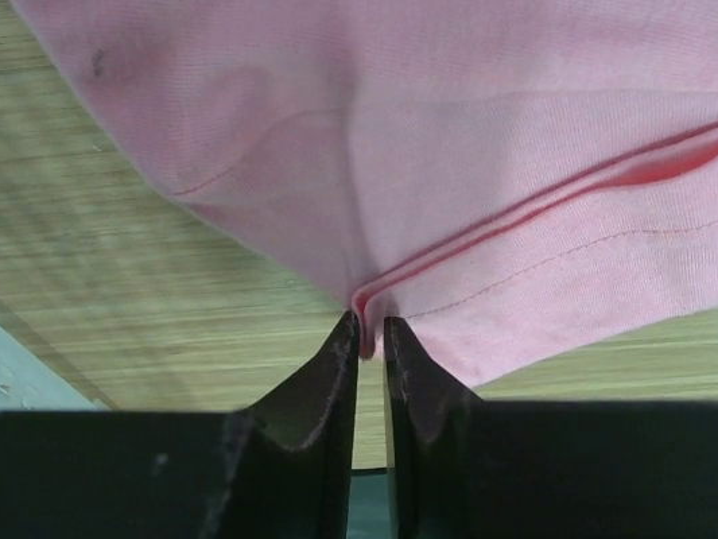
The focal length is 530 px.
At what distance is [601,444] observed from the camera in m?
0.03

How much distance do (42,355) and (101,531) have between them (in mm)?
168

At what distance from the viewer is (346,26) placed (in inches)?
3.44

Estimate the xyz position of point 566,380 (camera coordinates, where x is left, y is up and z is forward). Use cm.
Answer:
(-7.4, -4.0, 18.6)

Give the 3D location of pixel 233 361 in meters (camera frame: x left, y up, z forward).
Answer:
(0.041, -0.030, 0.177)

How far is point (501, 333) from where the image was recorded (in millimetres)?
154

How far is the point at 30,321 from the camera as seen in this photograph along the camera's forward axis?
0.521 feet

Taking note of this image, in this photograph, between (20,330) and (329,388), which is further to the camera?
(20,330)

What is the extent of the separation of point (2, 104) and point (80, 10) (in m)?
0.03

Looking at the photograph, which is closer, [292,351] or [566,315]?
[566,315]

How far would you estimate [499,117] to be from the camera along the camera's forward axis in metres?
0.10

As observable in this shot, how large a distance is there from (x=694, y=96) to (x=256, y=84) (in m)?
0.08

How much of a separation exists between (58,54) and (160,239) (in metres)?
0.05

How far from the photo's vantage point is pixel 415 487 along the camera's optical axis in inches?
1.92

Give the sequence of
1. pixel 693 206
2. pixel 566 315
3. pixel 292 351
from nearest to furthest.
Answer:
1. pixel 693 206
2. pixel 566 315
3. pixel 292 351

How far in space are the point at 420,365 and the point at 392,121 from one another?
0.05 metres

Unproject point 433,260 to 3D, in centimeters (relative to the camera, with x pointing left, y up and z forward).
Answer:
(-1.9, 0.2, 13.3)

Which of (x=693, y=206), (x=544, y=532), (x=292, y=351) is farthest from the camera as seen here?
(x=292, y=351)

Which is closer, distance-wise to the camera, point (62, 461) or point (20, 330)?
point (62, 461)

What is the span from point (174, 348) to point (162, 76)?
101 mm

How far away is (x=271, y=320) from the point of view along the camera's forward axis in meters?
0.16

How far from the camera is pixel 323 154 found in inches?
4.23

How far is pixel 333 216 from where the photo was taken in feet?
0.40
